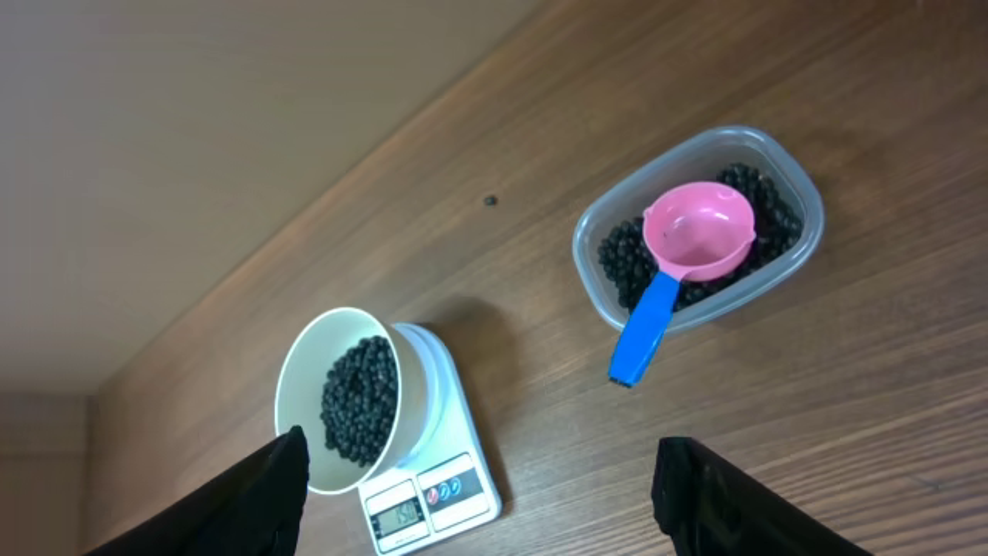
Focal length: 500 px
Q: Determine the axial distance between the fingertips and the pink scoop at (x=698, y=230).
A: Approx. 28 centimeters
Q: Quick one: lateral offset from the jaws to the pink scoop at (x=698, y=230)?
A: 15 centimeters to the right
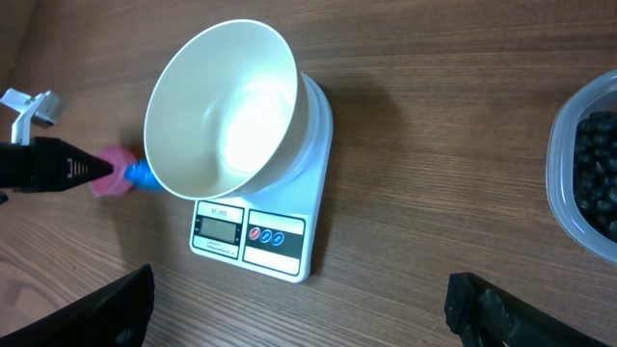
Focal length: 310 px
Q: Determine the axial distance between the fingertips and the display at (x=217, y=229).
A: Approx. 22 centimeters
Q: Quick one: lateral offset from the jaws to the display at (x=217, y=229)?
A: 10 centimeters to the left
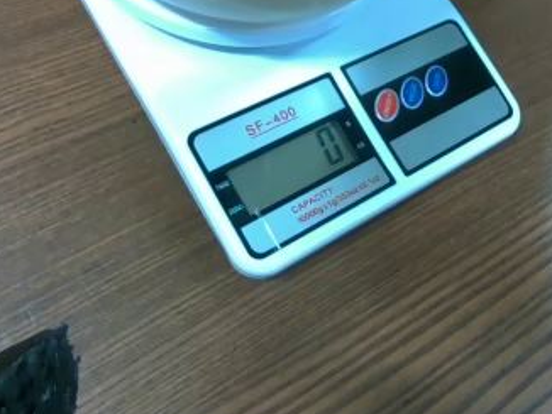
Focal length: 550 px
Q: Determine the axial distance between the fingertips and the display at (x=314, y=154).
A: Approx. 13 centimeters
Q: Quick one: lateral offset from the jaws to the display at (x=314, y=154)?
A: 1 centimeter to the left
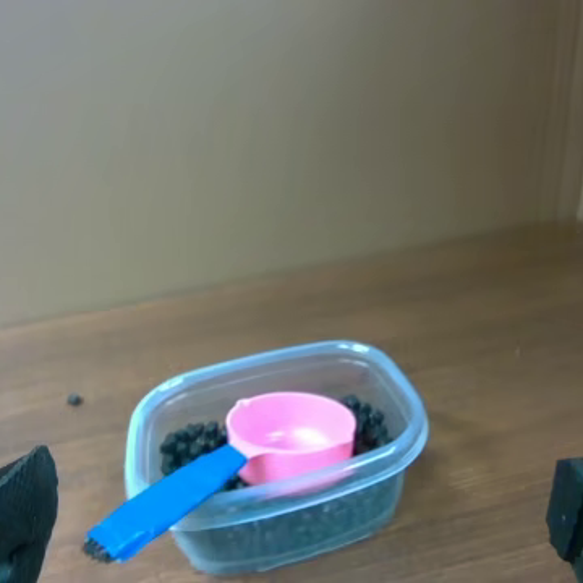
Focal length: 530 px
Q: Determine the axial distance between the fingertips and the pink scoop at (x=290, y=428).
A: Approx. 19 centimeters
